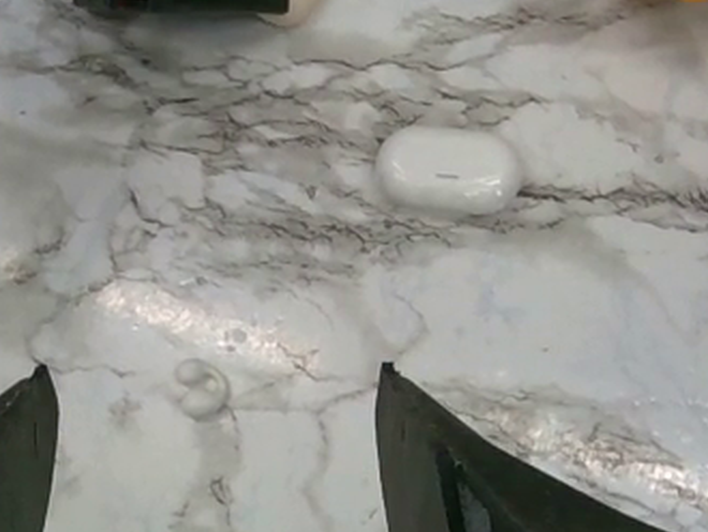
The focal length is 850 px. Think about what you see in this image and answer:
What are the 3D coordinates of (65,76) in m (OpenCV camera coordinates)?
(-0.158, -0.104, 0.447)

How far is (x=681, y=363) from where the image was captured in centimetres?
39.3

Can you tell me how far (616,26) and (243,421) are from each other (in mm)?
267

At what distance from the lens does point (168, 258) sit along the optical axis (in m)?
0.42

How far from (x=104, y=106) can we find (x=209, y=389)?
0.539 ft

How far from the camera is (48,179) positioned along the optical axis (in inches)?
17.00

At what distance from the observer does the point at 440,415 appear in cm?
12.5

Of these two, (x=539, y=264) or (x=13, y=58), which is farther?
(x=13, y=58)

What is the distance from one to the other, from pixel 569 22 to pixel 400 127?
10.0 cm

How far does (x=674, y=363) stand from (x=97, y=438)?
0.882 feet

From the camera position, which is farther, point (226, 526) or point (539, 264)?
point (539, 264)

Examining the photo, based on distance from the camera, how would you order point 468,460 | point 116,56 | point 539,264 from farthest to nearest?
1. point 116,56
2. point 539,264
3. point 468,460

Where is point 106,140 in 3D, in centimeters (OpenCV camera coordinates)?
(-13.1, -6.7, 43.6)

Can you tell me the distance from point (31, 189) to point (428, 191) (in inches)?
8.14

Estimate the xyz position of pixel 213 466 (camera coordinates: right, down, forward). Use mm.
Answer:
(-66, 94, 389)

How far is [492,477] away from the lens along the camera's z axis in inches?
3.92

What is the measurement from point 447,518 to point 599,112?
36.0 cm

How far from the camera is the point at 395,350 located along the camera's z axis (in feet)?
1.31

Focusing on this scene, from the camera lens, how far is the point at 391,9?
447mm

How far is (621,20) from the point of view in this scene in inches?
17.27

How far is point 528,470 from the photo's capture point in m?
0.10

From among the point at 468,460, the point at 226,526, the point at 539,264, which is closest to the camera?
the point at 468,460

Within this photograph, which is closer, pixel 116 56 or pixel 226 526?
pixel 226 526
